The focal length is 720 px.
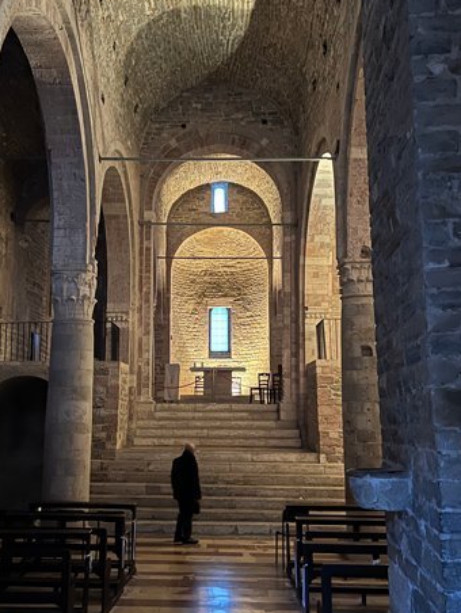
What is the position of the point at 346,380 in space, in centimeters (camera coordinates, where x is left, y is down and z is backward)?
(-181, 115, -1139)

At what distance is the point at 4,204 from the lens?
616 inches

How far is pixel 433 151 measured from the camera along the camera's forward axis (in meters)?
4.03

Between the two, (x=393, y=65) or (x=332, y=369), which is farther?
(x=332, y=369)

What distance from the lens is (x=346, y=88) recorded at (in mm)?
10464

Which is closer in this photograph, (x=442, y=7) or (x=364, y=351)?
(x=442, y=7)

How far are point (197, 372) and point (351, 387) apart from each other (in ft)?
47.6

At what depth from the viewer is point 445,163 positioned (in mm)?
4020

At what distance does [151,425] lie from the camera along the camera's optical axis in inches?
654

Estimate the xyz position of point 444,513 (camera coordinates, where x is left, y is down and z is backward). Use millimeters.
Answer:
(-1079, 1044, -3739)

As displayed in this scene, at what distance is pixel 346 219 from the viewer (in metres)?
11.1

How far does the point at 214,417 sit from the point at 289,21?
29.2 feet

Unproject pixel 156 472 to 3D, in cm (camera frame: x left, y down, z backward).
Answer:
(143, 319, -1390)

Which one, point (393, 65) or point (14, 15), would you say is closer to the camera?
point (393, 65)

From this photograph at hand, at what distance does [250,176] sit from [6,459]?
1111cm

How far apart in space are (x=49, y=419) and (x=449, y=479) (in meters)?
8.19

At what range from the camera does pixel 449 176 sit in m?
4.01

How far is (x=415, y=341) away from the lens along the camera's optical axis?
13.8ft

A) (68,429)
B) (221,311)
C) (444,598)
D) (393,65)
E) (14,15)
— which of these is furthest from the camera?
(221,311)

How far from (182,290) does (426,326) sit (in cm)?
2276

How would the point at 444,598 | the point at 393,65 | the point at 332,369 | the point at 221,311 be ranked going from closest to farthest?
the point at 444,598 → the point at 393,65 → the point at 332,369 → the point at 221,311

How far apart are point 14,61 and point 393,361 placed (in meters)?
10.3

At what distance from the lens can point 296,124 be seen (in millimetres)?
16959
